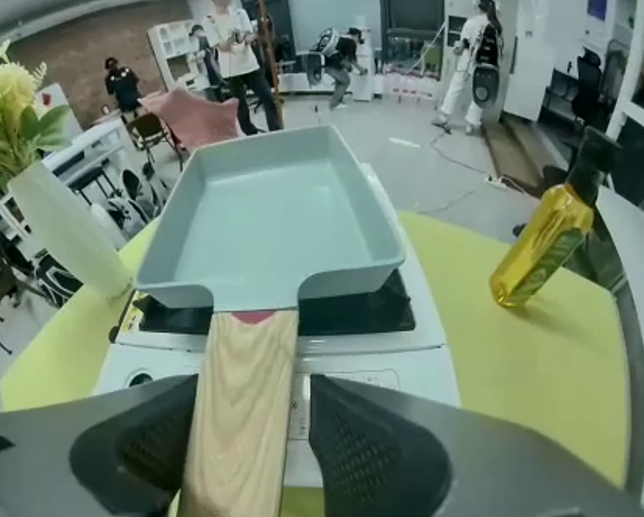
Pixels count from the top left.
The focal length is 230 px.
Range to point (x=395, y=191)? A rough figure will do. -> Around 181 cm
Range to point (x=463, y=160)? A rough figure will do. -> Around 217 cm
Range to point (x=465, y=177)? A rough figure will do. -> Around 196 cm
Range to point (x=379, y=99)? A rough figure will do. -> Around 354 cm
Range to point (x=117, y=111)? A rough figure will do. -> Around 252 cm
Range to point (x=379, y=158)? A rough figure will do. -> Around 215 cm
